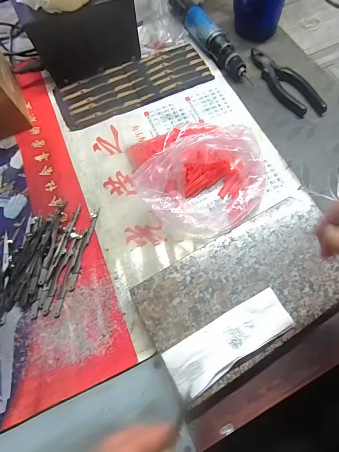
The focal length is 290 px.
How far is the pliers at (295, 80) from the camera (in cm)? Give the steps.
Edge pixels: (252, 48), (320, 116)
Actual size across the view ≈ 15.6 cm
Apparent size = √((320 - 252)² + (116 - 48)²) = 96 px
Depth = focal length · actual size / apparent size = 290 · 15.6 / 96 = 47.1 cm
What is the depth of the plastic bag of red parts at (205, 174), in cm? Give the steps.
Edge pixels: (132, 181), (266, 181)
Actual size across the view ≈ 17.0 cm
Apparent size = 266 - 132 = 134 px
Depth = focal length · actual size / apparent size = 290 · 17.0 / 134 = 36.8 cm
